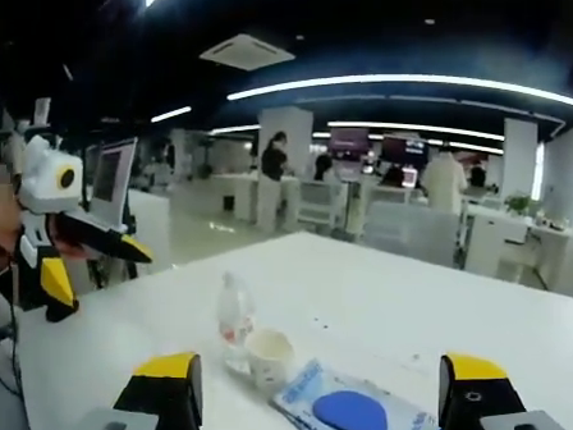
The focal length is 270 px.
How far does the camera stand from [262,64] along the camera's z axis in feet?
10.978

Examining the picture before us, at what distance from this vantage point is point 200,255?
3012 mm

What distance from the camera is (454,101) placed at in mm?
4275

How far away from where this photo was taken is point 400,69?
129.75 inches

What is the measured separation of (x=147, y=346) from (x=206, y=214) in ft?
15.443

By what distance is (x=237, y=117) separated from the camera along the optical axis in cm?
525.7

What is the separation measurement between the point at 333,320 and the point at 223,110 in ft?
17.959

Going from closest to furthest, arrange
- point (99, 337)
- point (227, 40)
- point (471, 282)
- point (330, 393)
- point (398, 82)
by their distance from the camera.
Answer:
point (330, 393) → point (99, 337) → point (471, 282) → point (227, 40) → point (398, 82)

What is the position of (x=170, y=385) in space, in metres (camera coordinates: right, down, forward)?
(-0.041, 0.056, 0.072)

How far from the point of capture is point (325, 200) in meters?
3.112

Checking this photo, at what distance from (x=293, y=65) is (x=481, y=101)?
3612 millimetres

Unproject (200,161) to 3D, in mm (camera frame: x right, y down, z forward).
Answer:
(-1818, -1125, 5422)

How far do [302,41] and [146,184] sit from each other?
3.814m

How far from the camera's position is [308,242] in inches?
44.49

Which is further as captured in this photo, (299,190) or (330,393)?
(299,190)

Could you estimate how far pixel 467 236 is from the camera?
99.12 inches

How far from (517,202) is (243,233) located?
3.797 metres

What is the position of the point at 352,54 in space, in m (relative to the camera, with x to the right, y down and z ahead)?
(0.818, -2.179, 3.102)

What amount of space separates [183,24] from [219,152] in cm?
320.2

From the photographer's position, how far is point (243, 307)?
0.372 metres

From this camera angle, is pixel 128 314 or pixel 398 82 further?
pixel 398 82

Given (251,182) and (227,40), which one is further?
(251,182)

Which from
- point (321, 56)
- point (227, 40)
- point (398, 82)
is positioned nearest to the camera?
point (227, 40)
